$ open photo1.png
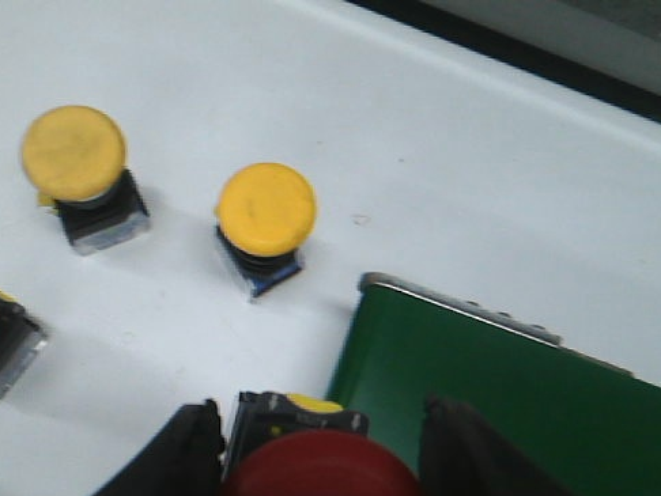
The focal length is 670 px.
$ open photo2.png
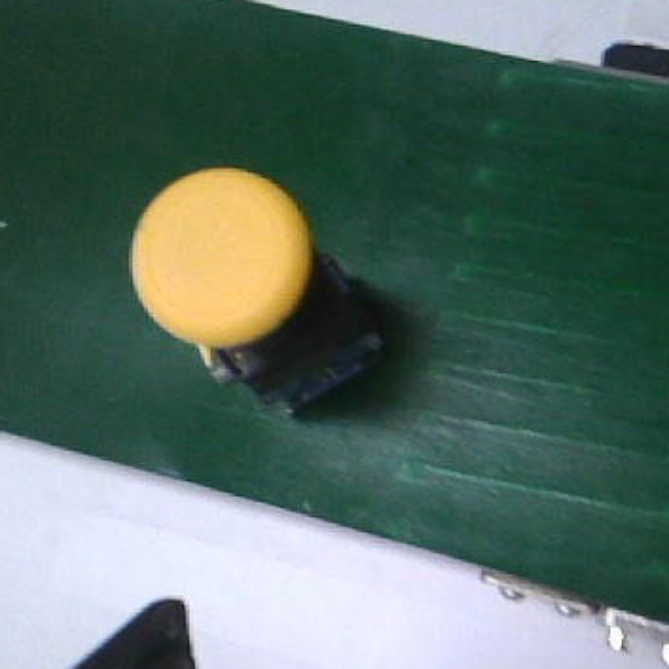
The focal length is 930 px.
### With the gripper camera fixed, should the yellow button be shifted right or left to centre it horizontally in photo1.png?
Right.

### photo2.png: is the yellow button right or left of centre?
Left.

